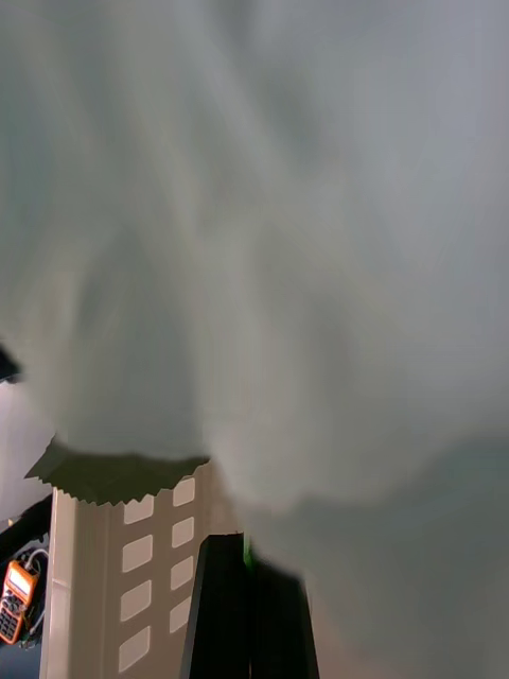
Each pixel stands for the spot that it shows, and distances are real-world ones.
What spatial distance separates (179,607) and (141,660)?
3.5cm

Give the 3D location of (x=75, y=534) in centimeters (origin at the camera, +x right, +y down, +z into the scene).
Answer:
(-8.6, 9.5, 20.2)

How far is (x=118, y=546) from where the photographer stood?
222mm

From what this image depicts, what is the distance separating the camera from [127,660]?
223mm

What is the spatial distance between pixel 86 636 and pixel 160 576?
2.06 inches

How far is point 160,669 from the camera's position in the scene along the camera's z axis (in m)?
0.242

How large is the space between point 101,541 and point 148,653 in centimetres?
8.0

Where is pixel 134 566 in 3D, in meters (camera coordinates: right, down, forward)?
(-0.066, 0.127, 0.231)

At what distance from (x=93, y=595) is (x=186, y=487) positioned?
0.082m

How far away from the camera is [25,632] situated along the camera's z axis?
125.7 centimetres

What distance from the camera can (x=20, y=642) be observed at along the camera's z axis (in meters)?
1.224

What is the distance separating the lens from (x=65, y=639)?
196mm

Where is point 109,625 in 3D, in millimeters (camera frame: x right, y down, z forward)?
(-74, 149, 214)

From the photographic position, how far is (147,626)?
0.776 feet

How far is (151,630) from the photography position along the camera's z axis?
0.780 feet

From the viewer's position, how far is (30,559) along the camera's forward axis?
126.2 cm
